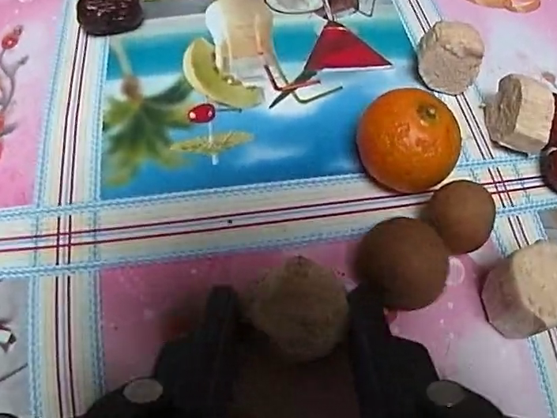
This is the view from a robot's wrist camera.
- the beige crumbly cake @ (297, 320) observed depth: 10.8 centimetres
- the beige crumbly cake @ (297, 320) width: 2.2 centimetres
